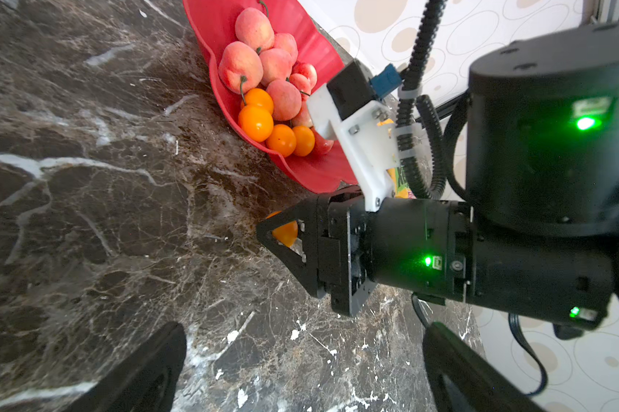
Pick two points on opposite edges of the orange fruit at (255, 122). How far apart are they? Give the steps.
Actual span ≈ 2.8 cm
Edges: (245, 132), (268, 112)
Span in pixels = √((268 − 245)² + (132 − 112)²) = 30 px
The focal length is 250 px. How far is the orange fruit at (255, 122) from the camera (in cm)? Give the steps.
Distance from the camera = focal length × actual span / span in pixels = 250 × 2.8 / 30 = 23.3 cm
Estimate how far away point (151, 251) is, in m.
0.166
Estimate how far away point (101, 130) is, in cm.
16.7
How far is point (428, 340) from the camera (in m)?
0.092
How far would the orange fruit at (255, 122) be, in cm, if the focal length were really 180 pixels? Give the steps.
Distance from the camera = focal length × actual span / span in pixels = 180 × 2.8 / 30 = 16.8 cm
